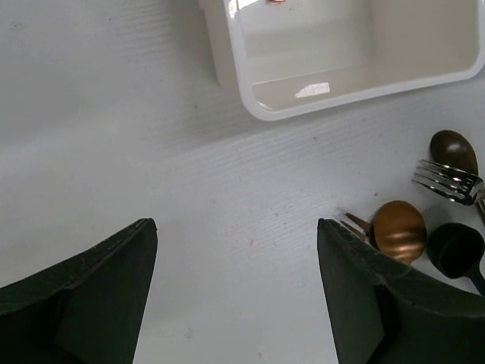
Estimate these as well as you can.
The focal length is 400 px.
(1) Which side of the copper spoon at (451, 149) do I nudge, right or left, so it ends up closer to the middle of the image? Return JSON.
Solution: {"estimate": "right"}
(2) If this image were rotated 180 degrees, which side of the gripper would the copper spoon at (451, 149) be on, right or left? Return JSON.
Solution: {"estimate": "left"}
